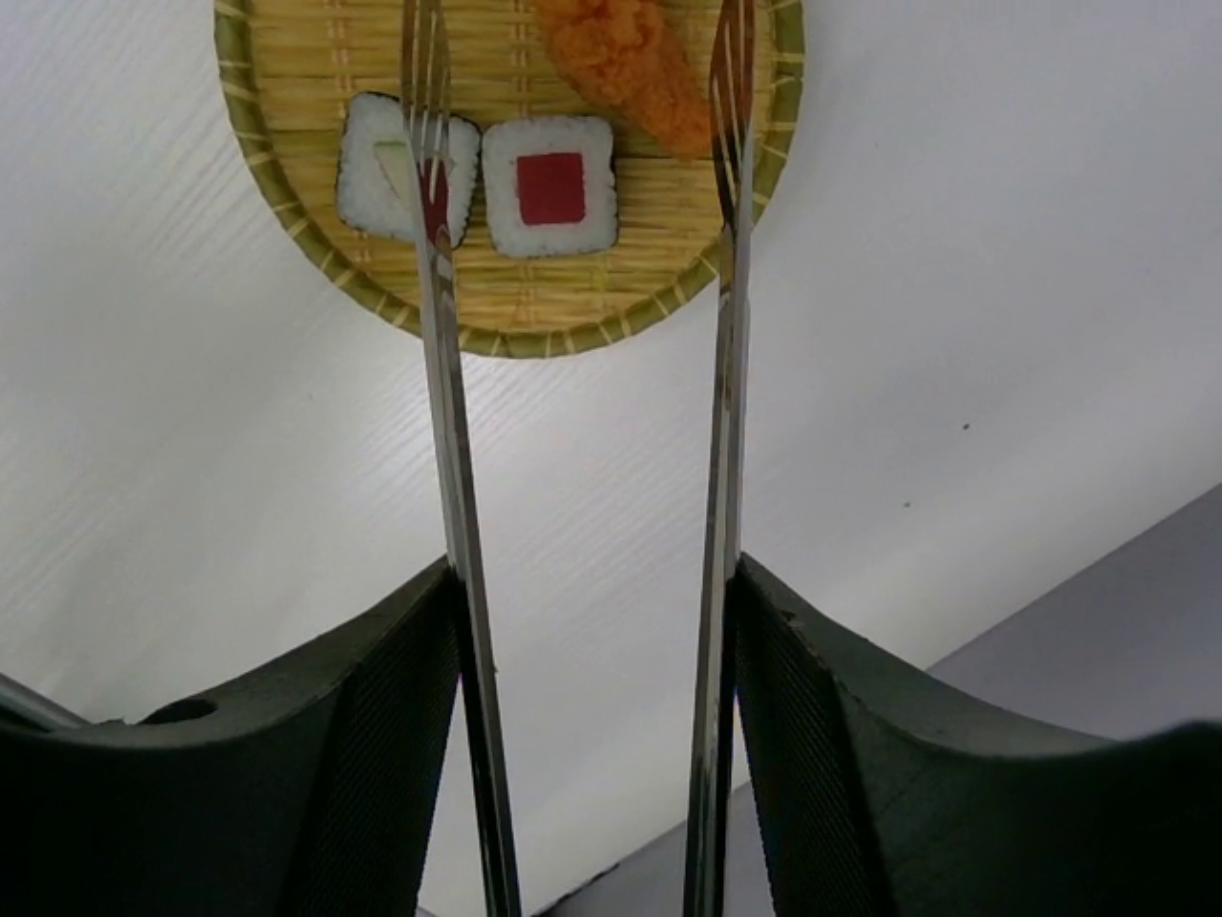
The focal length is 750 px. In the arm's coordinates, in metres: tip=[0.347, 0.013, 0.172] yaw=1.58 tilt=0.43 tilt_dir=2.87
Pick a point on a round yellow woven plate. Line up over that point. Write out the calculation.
Round yellow woven plate: pixel (298, 58)
Going straight down, the gripper lands at: (550, 352)
Offset right in the picture ≈ -0.074 m
Offset up in the picture ≈ 0.094 m
Picture right, in the arm's axes = (cos(yaw), sin(yaw)) = (cos(1.58), sin(1.58)) = (-0.009, 1.000)
Picture up, in the arm's axes = (-sin(yaw), cos(yaw)) = (-1.000, -0.009)
Move = offset right · picture right + offset up · picture up = -0.074 · (-0.009, 1.000) + 0.094 · (-1.000, -0.009) = (-0.093, -0.075) m
Goal = tip + move = (0.347, 0.013) + (-0.093, -0.075) = (0.254, -0.062) m
Length of the move = √((-0.093)² + (-0.075)²) = 0.119 m
Lined up to begin with (within 0.02 m)? 0.119 ≥ 0.02, so no
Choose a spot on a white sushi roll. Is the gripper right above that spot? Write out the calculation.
White sushi roll: pixel (548, 170)
Going straight down, the gripper lands at: (550, 352)
Offset right in the picture ≈ 0.001 m
Offset up in the picture ≈ 0.062 m
Picture right, in the arm's axes = (cos(yaw), sin(yaw)) = (cos(1.58), sin(1.58)) = (-0.009, 1.000)
Picture up, in the arm's axes = (-sin(yaw), cos(yaw)) = (-1.000, -0.009)
Move = offset right · picture right + offset up · picture up = 0.001 · (-0.009, 1.000) + 0.062 · (-1.000, -0.009) = (-0.062, 0.000) m
Goal = tip + move = (0.347, 0.013) + (-0.062, 0.000) = (0.285, 0.013) m
Length of the move = √((-0.062)² + 0.000²) = 0.062 m
Lined up (within 0.02 m)? 0.062 ≥ 0.02, so no
